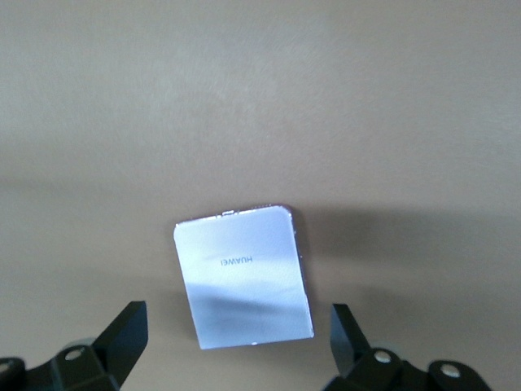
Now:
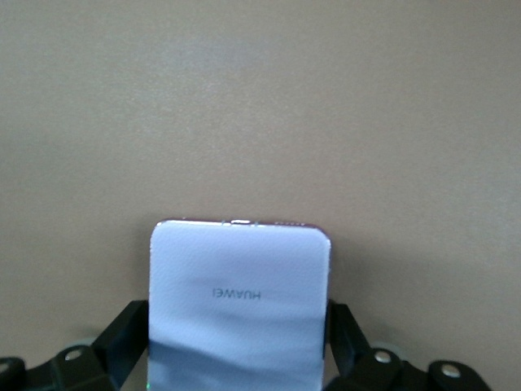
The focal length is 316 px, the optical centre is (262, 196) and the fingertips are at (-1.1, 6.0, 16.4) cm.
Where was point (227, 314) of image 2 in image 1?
[234, 274]
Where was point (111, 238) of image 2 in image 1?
[150, 241]
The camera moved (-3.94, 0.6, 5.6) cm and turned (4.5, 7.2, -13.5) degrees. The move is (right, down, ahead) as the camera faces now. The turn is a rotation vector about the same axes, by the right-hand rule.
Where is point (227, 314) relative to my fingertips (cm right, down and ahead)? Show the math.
Match in image 1: (234, 274)
Lens distortion: small
Without the rotation = (234, 274) rotated by (-4.5, -7.2, 13.5) degrees = (171, 289)
Shift in x = 171 − 227 = -56 px
Pixels from centre = 171 − 262 = -91 px
Depth = (focal length × move right − pixels from centre × move ahead) ÷ shift = (316 × (-3.94) − (-91) × 5.6) ÷ (-56) = (-1245.04 − (-509.6)) ÷ (-56) = -735.44 ÷ (-56) = 13.1 cm
Right of the camera = (x − centre x) × depth ÷ focal length = (227 − 262) × 13.1 ÷ 316 = -1.5 cm
Down from the camera = (y − centre y) × depth ÷ focal length = (314 − 196) × 13.1 ÷ 316 = 4.9 cm
From the fingertips = (right, down, depth) − fingertips = (-1.5, 4.9, 13.1) − (-1.1, 6.0, 16.4) = (-0.4, -1.1, -3.3) cm
Between the fingers? maybe
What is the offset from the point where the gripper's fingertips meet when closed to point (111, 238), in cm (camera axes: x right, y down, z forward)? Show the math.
Match in image 1: (150, 241)
Lens distortion: small
Without the rotation = (150, 241) rotated by (-4.5, -7.2, 13.5) degrees = (91, 235)
Shift in x = 91 − 111 = -20 px
Pixels from centre = 91 − 262 = -171 px
Depth = (focal length × move right − pixels from centre × move ahead) ÷ shift = (316 × (-3.94) − (-171) × 5.6) ÷ (-20) = (-1245.04 − (-957.6)) ÷ (-20) = -287.44 ÷ (-20) = 14.4 cm
Right of the camera = (x − centre x) × depth ÷ focal length = (111 − 262) × 14.4 ÷ 316 = -6.9 cm
Down from the camera = (y − centre y) × depth ÷ focal length = (238 − 196) × 14.4 ÷ 316 = 1.9 cm
From the fingertips = (right, down, depth) − fingertips = (-6.9, 1.9, 14.4) − (-1.1, 6.0, 16.4) = (-5.8, -4.1, -2.0) cm
Between the fingers? no
